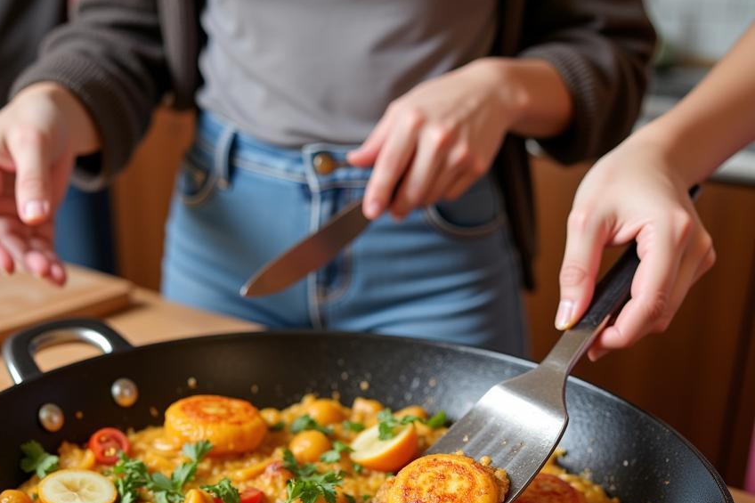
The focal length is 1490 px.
From this vantage point, how far off is the metal spatula at (532,398) in millimetres?
817 mm
Tell me if the belt loop on jeans at (223,154) is nearer to the camera than 500 mm. True or false?
false
Point (34,168) to the metal spatula at (532,398), how far in millimetres?
366 mm
Point (265,46) — depth in millimetres?
1135 mm
Compare point (474,151) with point (271,306): which one is closer to the camera?
point (474,151)
how about point (34,168), is it farther than 2000 mm from the camera
True or false?
false
